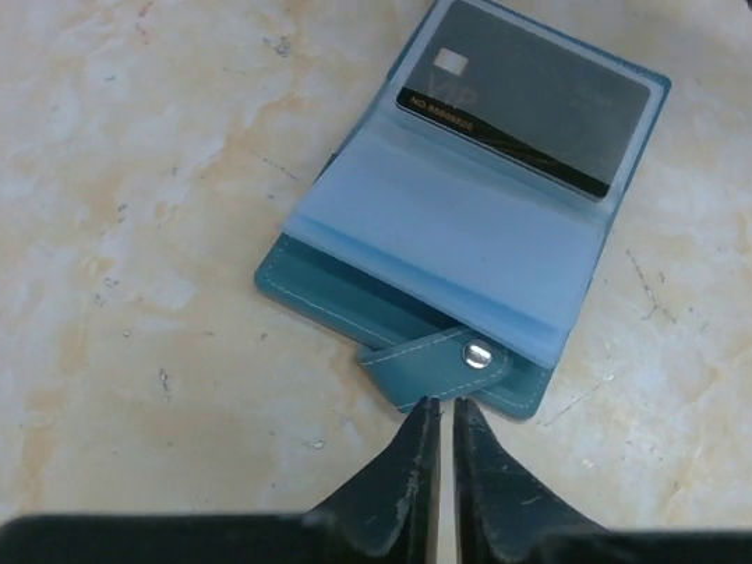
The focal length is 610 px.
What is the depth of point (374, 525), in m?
0.076
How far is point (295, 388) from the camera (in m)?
0.196
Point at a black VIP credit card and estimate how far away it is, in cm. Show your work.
Location: (519, 94)
Edges: (424, 50), (626, 144)
Size in the image = sqrt((626 - 424)^2 + (144 - 50)^2) = 223 px
True size: about 8.4 cm
Depth = focal length * true size / size in the image = 610 * 8.4 / 223 = 23.0 cm
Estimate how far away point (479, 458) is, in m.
0.103
